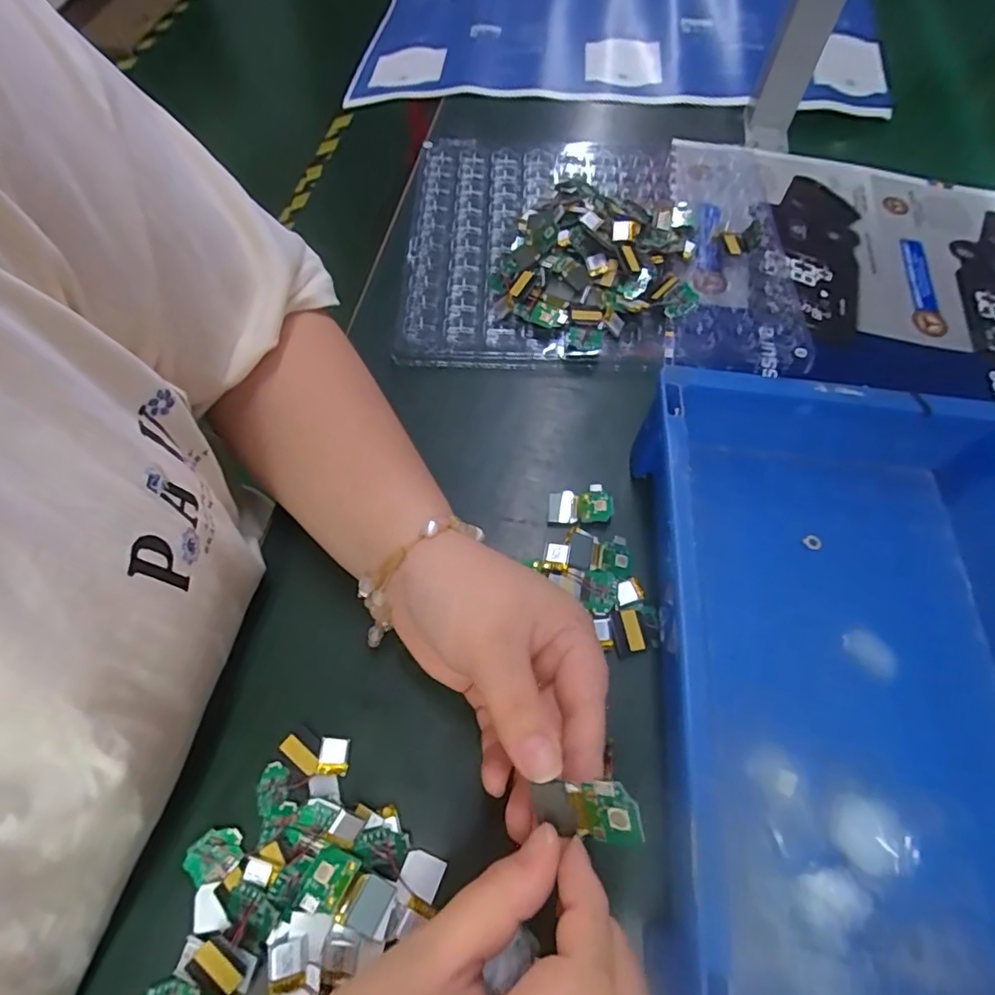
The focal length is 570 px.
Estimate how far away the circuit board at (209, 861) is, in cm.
26.3
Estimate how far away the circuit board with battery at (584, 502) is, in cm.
34.8
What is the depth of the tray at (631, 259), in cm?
44.1
